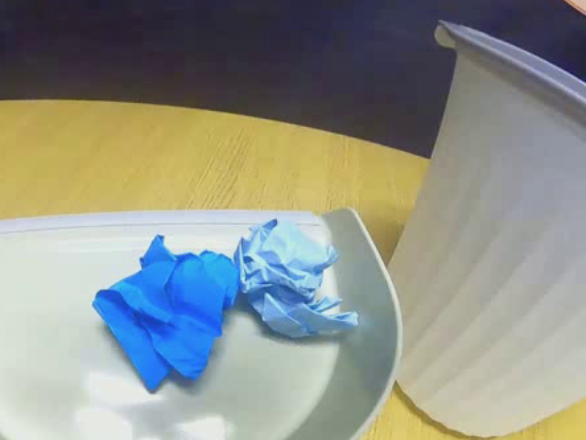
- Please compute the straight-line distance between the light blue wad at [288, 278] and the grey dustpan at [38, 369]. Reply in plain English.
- The distance is about 115 millimetres.
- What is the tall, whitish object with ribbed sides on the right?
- A waste bin
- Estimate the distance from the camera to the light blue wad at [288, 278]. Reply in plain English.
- Roughly 183 millimetres.
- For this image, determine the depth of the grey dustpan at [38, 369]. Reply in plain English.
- 136 millimetres, roughly.
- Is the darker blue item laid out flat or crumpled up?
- Crumpled up
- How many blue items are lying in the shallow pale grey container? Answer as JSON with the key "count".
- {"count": 2}
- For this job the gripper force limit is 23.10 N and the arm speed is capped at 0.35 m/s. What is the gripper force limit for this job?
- The gripper force limit is 23.10 N.
